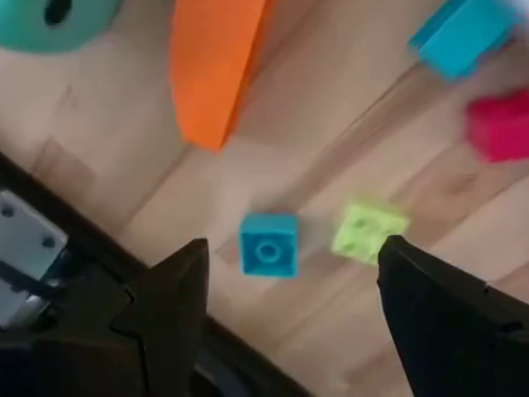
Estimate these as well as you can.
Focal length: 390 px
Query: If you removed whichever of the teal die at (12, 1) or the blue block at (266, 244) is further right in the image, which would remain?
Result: The teal die.
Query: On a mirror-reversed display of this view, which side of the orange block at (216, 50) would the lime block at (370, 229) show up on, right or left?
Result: Left.
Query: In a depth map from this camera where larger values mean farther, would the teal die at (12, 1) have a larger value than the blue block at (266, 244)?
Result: No.
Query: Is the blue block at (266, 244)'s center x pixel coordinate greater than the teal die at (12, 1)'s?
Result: Yes.
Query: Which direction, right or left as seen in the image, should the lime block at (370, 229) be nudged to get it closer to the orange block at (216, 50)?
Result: Left.
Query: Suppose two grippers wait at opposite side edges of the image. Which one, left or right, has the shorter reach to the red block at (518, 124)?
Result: Right.
